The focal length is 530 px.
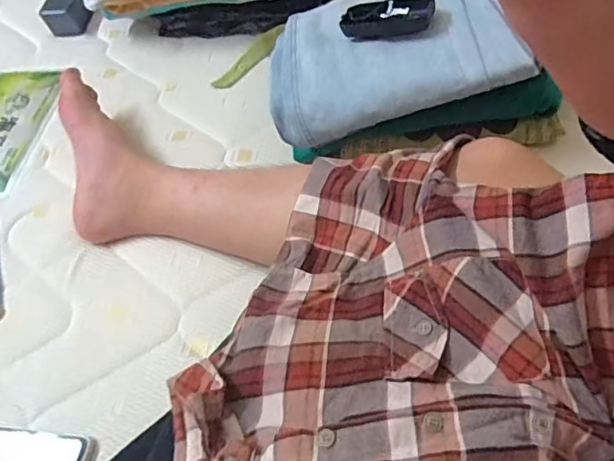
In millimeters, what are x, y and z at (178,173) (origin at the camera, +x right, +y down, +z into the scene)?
(-148, -69, 653)

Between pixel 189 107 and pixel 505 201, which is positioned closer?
pixel 505 201

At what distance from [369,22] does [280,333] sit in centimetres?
36.9

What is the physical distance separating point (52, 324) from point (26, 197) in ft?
0.688

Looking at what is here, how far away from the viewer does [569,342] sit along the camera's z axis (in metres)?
0.364

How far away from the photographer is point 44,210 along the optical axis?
29.17 inches

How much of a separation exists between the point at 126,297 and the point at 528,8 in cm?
54.4

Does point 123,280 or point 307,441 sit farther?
point 123,280

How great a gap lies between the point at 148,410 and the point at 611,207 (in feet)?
1.508

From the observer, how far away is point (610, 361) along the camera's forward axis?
1.218 ft

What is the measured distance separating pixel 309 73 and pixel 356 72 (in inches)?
2.22

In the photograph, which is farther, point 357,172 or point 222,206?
point 222,206

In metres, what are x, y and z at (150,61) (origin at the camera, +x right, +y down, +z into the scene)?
(-0.245, -0.272, 0.878)

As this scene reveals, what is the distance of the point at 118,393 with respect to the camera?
0.570 metres

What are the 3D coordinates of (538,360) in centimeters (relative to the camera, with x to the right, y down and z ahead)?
(16.8, 9.4, 37.1)

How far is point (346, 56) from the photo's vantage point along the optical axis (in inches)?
24.12

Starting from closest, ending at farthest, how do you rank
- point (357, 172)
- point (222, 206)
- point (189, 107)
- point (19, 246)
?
point (357, 172) → point (222, 206) → point (19, 246) → point (189, 107)

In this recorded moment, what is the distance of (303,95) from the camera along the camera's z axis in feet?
1.997

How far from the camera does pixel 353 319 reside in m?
0.458

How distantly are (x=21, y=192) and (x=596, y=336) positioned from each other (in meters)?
0.713

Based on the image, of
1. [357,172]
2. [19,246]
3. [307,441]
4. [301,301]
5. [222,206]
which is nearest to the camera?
[307,441]

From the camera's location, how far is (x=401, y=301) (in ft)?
1.472

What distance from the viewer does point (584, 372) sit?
36.8 centimetres
